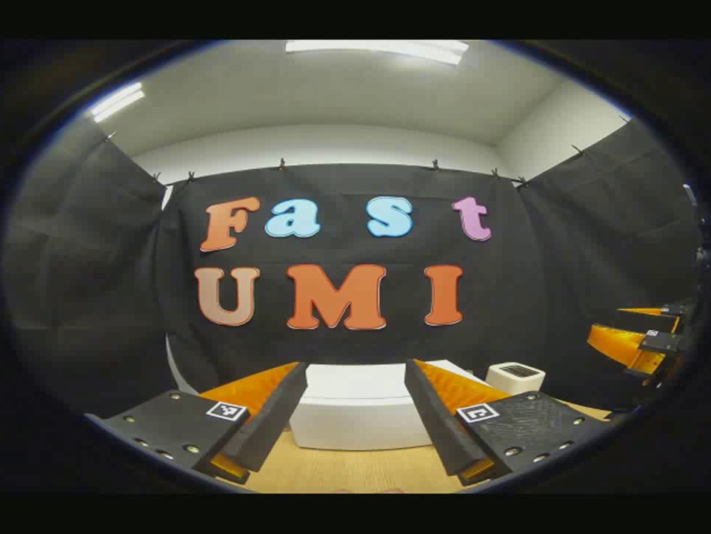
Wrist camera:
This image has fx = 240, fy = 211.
Measured from the camera, pixel (346, 229) is 100 cm away.
Relative to the camera, pixel (201, 346) sits at a depth of 90 cm.
The depth at pixel (418, 238) is 97 cm.
In this image, the depth of pixel (531, 252) is roughly 86 cm.
The distance from the camera to pixel (460, 232) is 95 cm.
The segment joining pixel (346, 229) and pixel (531, 252) has a length of 86 cm.
From the camera's viewpoint, the closer of pixel (334, 430) and pixel (395, 105) is pixel (334, 430).
Pixel (395, 105) and pixel (460, 232) sit about 151 cm from each other.
